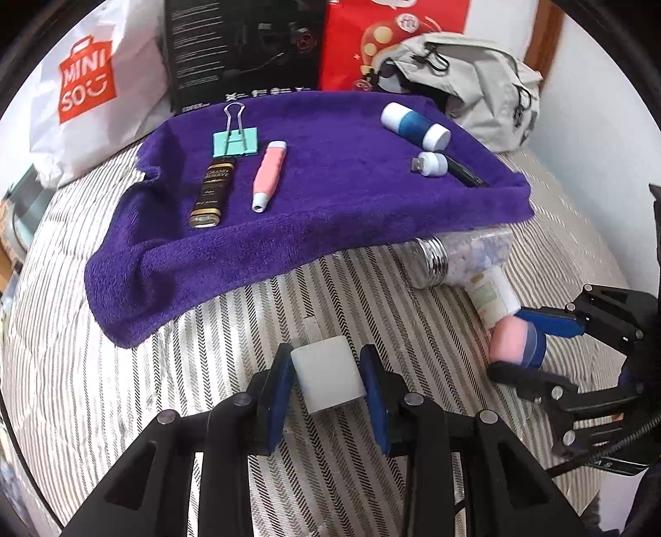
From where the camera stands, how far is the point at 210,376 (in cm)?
11.7

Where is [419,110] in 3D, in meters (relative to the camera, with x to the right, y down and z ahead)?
(0.125, -0.235, 0.263)

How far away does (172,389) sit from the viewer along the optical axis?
0.110 metres

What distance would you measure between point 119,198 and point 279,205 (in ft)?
0.580

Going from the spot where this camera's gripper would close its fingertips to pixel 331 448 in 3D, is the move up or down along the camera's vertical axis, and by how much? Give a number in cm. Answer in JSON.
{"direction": "down", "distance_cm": 4.3}

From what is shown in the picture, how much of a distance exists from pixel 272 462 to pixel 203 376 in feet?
0.184

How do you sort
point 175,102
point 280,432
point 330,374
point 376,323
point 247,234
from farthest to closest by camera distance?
point 175,102 > point 376,323 > point 247,234 > point 330,374 > point 280,432

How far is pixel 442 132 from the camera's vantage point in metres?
0.208

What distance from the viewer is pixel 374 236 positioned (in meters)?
0.155

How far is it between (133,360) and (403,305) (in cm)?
16.7

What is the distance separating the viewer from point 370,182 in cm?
19.5

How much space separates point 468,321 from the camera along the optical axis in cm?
14.4

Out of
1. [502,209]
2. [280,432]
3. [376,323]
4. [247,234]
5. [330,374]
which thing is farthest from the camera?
[502,209]

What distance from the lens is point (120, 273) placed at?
0.311 ft

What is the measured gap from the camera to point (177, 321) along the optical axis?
13.0 centimetres

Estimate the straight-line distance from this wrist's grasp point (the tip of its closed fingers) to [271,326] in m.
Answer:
0.032

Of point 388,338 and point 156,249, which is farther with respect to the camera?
point 388,338

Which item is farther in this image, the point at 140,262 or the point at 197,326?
the point at 197,326

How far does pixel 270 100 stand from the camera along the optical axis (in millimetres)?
221

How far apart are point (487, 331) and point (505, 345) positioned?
2.2 centimetres

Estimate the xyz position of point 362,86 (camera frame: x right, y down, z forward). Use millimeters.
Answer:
(53, -291, 281)

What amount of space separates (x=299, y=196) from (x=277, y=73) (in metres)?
0.243

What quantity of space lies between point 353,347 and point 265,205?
0.360ft

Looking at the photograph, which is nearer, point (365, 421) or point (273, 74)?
point (365, 421)

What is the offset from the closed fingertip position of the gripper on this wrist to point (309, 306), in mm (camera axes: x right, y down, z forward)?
(-9, -23, 12)

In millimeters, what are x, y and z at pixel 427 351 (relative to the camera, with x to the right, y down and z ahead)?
(57, 37, 133)

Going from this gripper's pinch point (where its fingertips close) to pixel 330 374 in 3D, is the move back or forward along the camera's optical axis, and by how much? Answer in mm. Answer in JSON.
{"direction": "back", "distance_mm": 32}
